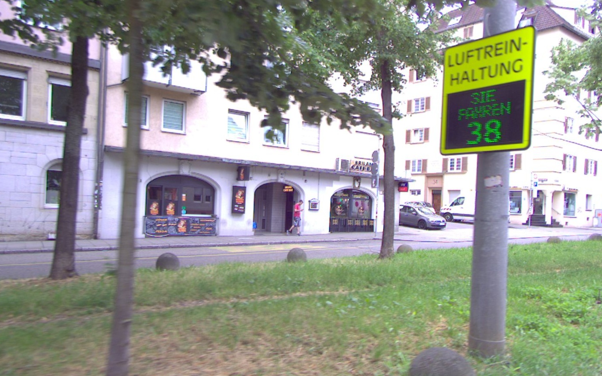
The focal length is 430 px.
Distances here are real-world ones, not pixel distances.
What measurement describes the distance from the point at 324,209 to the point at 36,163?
13344 mm

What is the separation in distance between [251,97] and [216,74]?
0.34m

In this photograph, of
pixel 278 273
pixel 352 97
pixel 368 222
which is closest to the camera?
pixel 352 97

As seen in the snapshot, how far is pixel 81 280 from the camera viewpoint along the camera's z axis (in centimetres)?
604

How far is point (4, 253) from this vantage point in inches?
445

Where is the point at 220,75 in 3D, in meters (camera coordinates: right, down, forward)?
(-0.59, -0.79, 3.15)

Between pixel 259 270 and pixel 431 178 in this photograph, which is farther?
pixel 431 178

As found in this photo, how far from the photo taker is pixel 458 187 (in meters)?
41.1

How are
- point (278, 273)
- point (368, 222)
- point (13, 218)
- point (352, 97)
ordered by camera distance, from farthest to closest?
point (368, 222), point (13, 218), point (278, 273), point (352, 97)

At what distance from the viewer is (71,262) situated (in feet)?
22.2

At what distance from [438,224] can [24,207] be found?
23887 mm

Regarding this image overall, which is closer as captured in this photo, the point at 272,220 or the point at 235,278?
the point at 235,278

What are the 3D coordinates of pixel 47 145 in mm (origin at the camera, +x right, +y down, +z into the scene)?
(-9344, -1502, 15343)

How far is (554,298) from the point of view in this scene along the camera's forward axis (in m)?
5.83

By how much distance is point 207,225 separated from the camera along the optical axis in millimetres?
18847

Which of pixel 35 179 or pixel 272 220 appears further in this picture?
pixel 272 220

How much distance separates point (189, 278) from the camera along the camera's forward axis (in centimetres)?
647

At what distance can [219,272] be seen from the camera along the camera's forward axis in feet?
24.2

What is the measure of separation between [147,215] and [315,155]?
29.7ft

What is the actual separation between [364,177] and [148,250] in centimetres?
1444

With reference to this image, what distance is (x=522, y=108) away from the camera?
3707 mm

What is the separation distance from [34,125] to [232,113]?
325 inches

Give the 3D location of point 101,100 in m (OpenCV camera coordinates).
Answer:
(-7.73, -3.23, 16.30)
